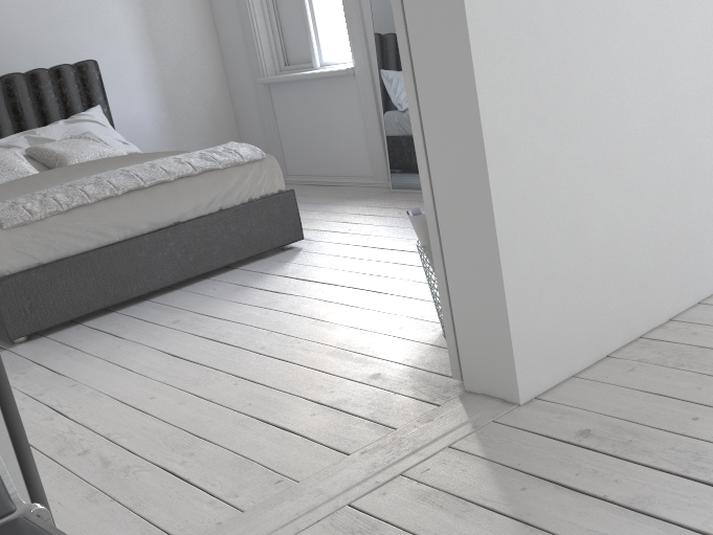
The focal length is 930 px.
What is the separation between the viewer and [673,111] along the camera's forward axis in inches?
117

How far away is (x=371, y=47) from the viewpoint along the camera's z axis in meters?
6.15

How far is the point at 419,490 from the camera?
2.26 metres

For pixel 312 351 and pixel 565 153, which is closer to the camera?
pixel 565 153

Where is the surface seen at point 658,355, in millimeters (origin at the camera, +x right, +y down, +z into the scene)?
(918, 267, 2785)

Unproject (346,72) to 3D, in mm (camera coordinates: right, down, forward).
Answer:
(-67, -1299, 6293)

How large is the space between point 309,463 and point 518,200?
0.92 metres

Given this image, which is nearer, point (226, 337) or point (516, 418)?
point (516, 418)

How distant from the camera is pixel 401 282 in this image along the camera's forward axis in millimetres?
4069

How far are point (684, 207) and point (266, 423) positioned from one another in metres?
1.54

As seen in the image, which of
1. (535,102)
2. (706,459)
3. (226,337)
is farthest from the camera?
(226,337)

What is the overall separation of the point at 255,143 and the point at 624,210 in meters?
5.07

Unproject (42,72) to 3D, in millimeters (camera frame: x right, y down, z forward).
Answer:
(-2038, -1261, 6198)

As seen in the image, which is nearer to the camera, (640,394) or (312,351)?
(640,394)

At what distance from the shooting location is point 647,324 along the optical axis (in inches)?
117

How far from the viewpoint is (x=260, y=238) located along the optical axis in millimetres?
4937

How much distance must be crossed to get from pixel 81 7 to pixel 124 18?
0.33 metres

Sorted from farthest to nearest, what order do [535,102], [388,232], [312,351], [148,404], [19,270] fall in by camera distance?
[388,232], [19,270], [312,351], [148,404], [535,102]

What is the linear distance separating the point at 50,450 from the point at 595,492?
174 cm

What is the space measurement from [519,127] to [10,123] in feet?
14.8

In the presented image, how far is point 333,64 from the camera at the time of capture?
21.9 ft

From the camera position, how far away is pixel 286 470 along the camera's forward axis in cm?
250

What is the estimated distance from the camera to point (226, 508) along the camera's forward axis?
2.36m
